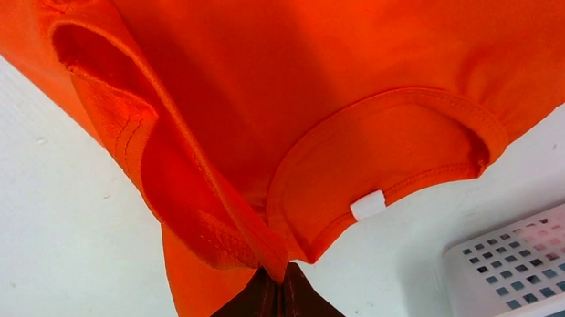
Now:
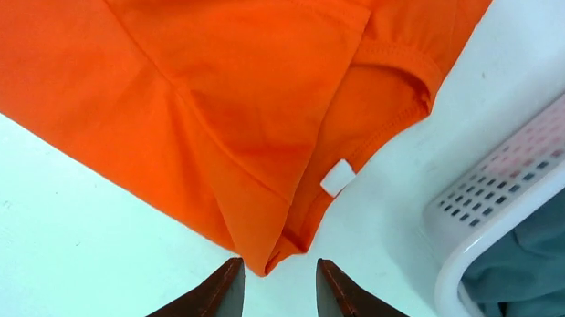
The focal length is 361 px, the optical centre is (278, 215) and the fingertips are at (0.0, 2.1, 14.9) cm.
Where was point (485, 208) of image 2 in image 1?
[515, 279]
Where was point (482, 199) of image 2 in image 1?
[513, 269]
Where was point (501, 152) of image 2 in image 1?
[539, 222]
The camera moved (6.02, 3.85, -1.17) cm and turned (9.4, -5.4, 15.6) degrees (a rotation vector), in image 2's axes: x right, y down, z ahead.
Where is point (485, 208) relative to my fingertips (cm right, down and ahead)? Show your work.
Same point in image 1: (515, 279)
Lens distortion: small
Without the rotation = (515, 279) rotated by (-9.4, 5.4, -15.6) degrees = (593, 269)
Parallax in x = 593 − 485 = 108 px
Pixels from centre = 593 − 278 = 315 px
Depth = (focal length × move right − pixels from centre × move ahead) / parallax = (361 × 6.02 − 315 × (-1.17)) / 108 = (2173.22 − (-368.55)) / 108 = 2541.77 / 108 = 23.5 cm
Right of the camera = (x − centre x) × depth / focal length = (485 − 278) × 23.5 / 361 = 13.5 cm
Down from the camera = (y − centre y) × depth / focal length = (208 − 215) × 23.5 / 361 = -0.5 cm
From the fingertips = (right, down, depth) − fingertips = (13.5, -0.5, 23.5) − (0.0, 2.1, 14.9) = (13.5, -2.6, 8.6) cm
Between the fingers? no
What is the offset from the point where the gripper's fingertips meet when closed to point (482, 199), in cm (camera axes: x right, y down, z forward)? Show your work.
Same point in image 1: (513, 269)
Lens distortion: small
Without the rotation = (513, 269) rotated by (-9.4, 5.4, -15.6) degrees = (586, 259)
Parallax in x = 586 − 482 = 104 px
Pixels from centre = 586 − 278 = 308 px
Depth = (focal length × move right − pixels from centre × move ahead) / parallax = (361 × 6.02 − 308 × (-1.17)) / 104 = (2173.22 − (-360.36)) / 104 = 2533.58 / 104 = 24.4 cm
Right of the camera ≈ 14.0 cm
Down from the camera ≈ -1.1 cm
From the fingertips = (right, down, depth) − fingertips = (14.0, -1.1, 24.4) − (0.0, 2.1, 14.9) = (14.0, -3.2, 9.5) cm
Between the fingers? no
